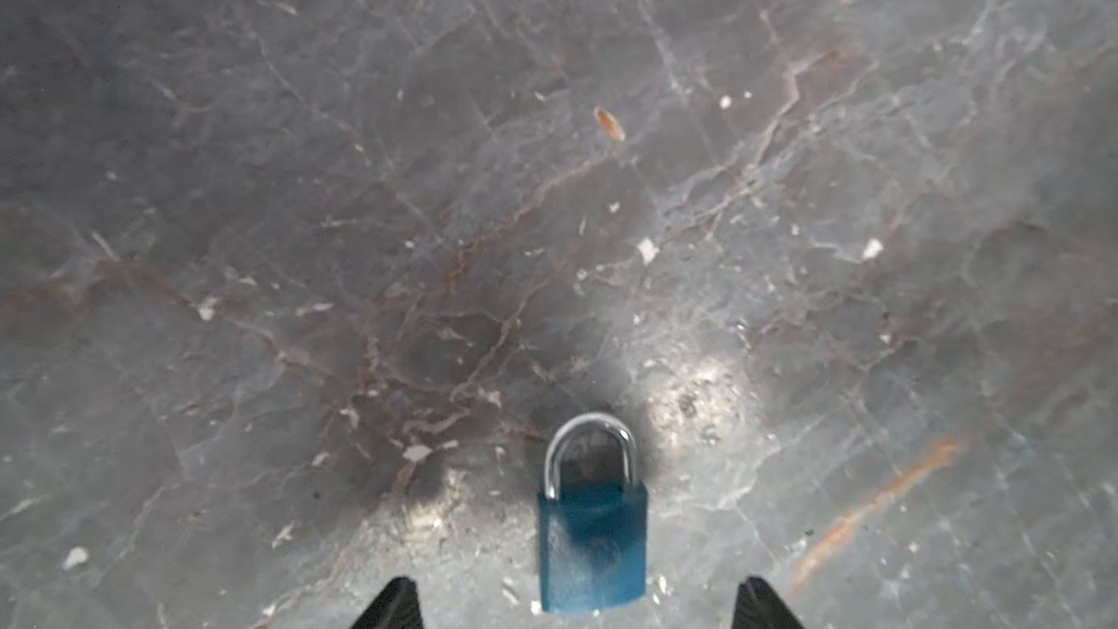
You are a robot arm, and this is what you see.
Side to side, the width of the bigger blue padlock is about 24mm.
